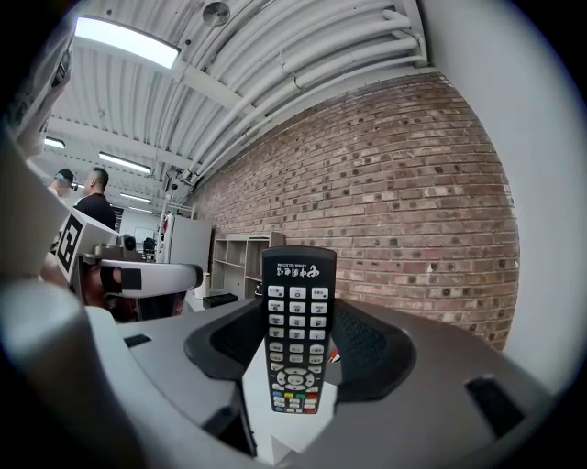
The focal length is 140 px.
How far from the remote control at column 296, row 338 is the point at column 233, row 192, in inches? 72.2 inches
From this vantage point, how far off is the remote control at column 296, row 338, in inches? 3.5 inches
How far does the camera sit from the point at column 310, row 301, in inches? 3.6 inches
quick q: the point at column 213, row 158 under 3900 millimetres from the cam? yes
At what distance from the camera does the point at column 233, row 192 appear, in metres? 1.633 metres
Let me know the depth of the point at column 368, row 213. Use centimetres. 69.1 centimetres
